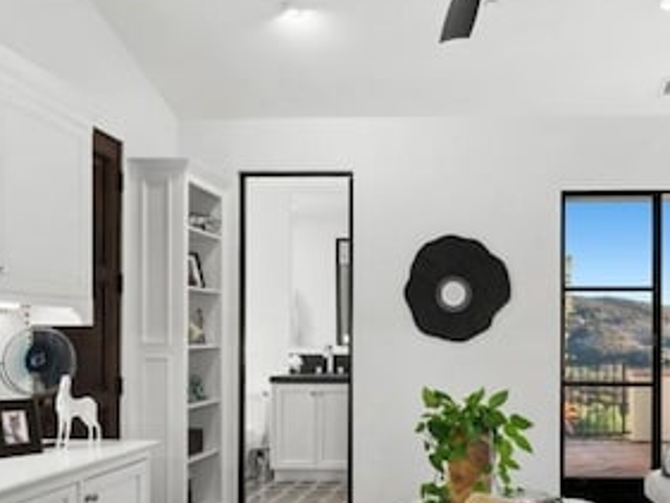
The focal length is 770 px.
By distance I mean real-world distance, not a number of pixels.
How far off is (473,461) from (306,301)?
4.52 m

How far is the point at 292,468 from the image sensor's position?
6586mm

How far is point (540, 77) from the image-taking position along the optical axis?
4.83 metres

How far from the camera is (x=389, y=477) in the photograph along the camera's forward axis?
16.9 feet

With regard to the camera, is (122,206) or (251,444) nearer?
(122,206)

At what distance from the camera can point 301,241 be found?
25.6ft

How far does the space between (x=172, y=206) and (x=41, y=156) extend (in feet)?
4.73

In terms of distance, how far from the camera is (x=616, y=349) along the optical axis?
5069 millimetres

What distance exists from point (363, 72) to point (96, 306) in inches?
83.5

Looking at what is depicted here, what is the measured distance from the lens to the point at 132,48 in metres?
4.96

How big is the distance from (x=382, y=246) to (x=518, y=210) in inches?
38.3

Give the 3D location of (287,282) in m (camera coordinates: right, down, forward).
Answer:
(-0.41, 0.31, 7.37)

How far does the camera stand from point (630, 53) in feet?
14.8

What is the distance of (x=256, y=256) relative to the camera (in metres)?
7.36

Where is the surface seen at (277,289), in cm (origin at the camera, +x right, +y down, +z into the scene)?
(-50, 37, 738)

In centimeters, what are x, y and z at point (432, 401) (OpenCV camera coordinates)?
(45, 68, 341)

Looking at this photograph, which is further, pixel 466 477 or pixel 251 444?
pixel 251 444

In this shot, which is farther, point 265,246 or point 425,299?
point 265,246

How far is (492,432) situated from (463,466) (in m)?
0.20

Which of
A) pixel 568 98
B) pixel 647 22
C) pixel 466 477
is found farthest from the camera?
pixel 568 98

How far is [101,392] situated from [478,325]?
7.70 ft

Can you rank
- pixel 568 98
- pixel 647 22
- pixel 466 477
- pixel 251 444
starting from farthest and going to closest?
pixel 251 444 > pixel 568 98 > pixel 647 22 > pixel 466 477

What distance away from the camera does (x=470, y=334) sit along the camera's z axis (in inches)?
202
